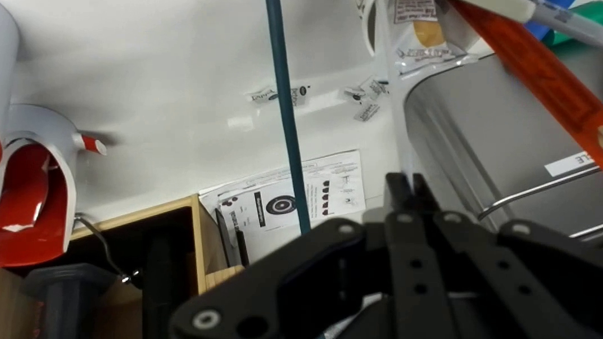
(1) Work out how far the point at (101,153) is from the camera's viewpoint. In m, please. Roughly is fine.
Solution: About 0.39 m.
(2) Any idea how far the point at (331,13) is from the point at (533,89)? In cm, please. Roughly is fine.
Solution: About 19 cm.
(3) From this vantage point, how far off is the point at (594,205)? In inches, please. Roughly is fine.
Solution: About 13 in.
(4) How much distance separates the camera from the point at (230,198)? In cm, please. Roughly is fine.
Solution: About 52 cm.
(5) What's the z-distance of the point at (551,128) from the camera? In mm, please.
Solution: About 368 mm.
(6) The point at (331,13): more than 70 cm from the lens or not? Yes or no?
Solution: No.
